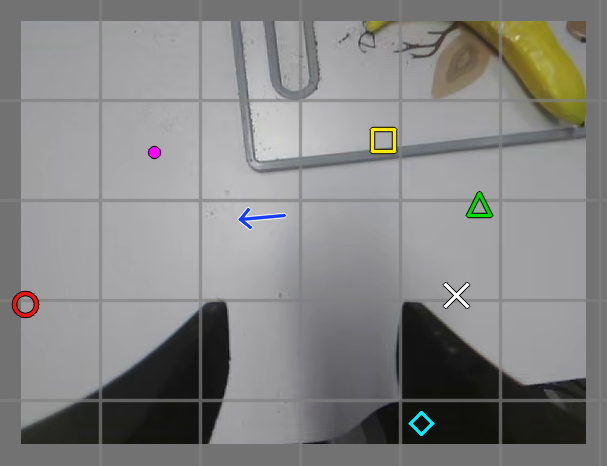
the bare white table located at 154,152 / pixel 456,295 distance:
27 centimeters
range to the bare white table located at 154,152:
36 centimeters
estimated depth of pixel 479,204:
35 centimeters
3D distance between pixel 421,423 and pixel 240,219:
28 centimeters
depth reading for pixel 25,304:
36 centimeters
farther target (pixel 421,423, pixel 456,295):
Pixel 456,295
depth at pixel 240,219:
36 centimeters
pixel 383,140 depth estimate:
36 centimeters
